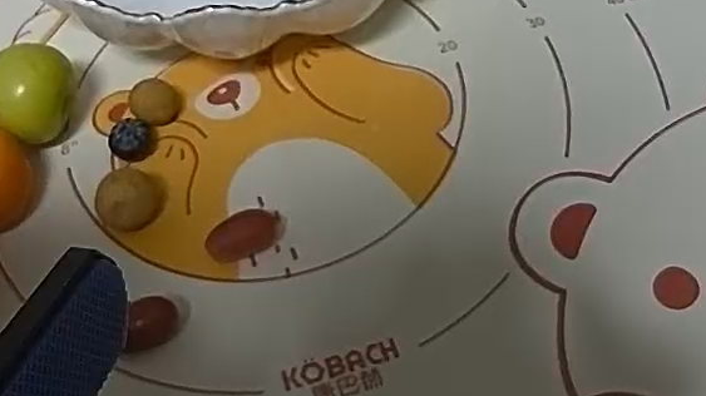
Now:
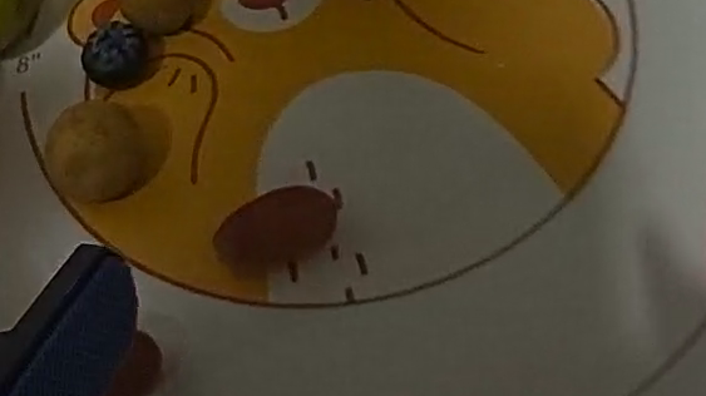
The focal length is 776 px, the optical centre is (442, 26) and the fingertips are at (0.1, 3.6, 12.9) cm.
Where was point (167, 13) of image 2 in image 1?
[162, 110]
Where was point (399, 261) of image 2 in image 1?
[316, 250]
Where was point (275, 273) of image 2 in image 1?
[242, 262]
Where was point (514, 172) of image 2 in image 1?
[385, 194]
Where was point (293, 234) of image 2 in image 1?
[251, 239]
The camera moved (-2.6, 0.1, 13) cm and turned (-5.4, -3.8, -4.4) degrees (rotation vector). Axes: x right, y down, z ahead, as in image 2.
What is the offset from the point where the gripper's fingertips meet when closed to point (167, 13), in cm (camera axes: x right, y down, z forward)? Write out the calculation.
Match in image 1: (162, 110)
Lens distortion: too large to triangulate
Estimated depth ≈ 22.1 cm
Right of the camera ≈ -8.2 cm
Down from the camera ≈ -0.4 cm
Offset = (right, down, depth) - fingertips = (-8.2, -0.4, 22.1) - (0.1, 3.6, 12.9) = (-8.3, -4.0, 9.2) cm
Is that point where the fingertips would close? no
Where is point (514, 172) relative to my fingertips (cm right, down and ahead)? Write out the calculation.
Match in image 1: (385, 194)
Lens distortion: small
Corrected for the turn = (385, 194) rotated by (5.4, 3.8, 4.4) degrees = (427, 116)
Disparity in x = 427 - 514 = -87 px
Pixels from centre = 427 - 442 = -15 px
Depth = (focal length * move right - pixels from centre * move ahead) / disparity = (776 * (-2.6) - (-15) * 13) / (-87) = (-2017.6 - (-195)) / (-87) = -1822.6 / (-87) = 20.9 cm
Right of the camera = (x - centre x) * depth / focal length = (514 - 442) * 20.9 / 776 = 1.9 cm
Down from the camera = (y - centre y) * depth / focal length = (172 - 26) * 20.9 / 776 = 3.9 cm
Offset = (right, down, depth) - fingertips = (1.9, 3.9, 20.9) - (0.1, 3.6, 12.9) = (1.8, 0.3, 8.0) cm
Is that point where the fingertips would close? no
